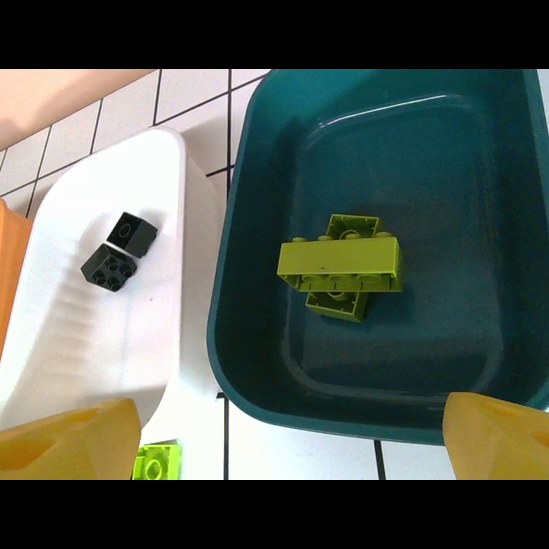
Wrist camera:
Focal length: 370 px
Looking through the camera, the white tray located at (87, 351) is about 31.9 centimetres away.
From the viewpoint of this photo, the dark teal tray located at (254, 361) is 21.7 centimetres away.
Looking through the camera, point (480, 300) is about 20.1 centimetres away.
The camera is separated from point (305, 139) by 29.5 centimetres.
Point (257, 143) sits 25.3 centimetres from the camera.
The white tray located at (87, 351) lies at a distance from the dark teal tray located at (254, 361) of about 18.3 centimetres.
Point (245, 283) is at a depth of 22.6 centimetres.
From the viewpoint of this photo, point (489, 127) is 23.3 centimetres away.
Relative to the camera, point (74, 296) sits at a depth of 33.1 centimetres.
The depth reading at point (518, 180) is 18.6 centimetres.
